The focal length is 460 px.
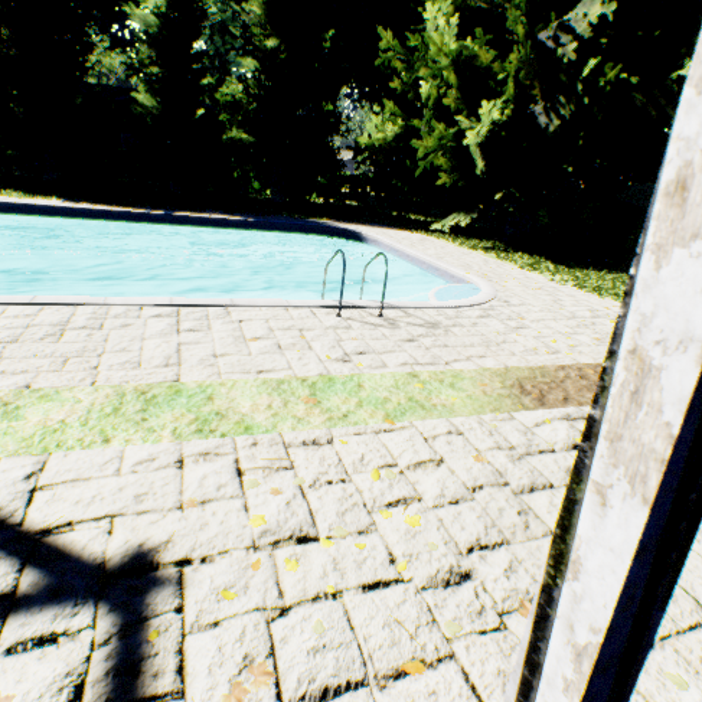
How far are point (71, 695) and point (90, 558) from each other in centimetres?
69

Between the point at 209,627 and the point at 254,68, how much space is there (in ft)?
80.8

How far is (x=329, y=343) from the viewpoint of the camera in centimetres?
577

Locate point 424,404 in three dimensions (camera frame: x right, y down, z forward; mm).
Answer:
(721, 500, 4584)

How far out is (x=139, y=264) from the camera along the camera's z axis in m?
15.2

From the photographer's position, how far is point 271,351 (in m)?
5.34

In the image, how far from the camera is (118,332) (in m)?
5.32

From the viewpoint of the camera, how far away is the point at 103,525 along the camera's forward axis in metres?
2.73

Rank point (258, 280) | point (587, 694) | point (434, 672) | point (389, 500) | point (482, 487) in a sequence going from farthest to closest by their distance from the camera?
point (258, 280) > point (482, 487) > point (389, 500) > point (434, 672) > point (587, 694)

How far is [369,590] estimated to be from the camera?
8.38 ft

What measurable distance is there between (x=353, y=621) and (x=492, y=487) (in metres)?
1.54

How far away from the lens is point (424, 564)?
2.76 metres

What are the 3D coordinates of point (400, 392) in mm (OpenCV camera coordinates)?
(500, 403, 4754)

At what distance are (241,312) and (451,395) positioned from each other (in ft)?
10.7

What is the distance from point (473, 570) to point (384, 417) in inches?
66.0

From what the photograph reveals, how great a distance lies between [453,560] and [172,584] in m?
1.54

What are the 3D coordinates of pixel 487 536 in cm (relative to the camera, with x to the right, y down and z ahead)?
(86, 115, 302)

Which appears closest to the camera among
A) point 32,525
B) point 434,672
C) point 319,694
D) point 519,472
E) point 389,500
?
point 319,694

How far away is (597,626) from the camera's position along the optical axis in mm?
926

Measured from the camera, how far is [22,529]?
104 inches

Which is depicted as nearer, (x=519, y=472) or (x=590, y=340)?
(x=519, y=472)

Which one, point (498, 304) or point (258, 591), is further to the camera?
point (498, 304)

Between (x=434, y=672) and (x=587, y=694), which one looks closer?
(x=587, y=694)
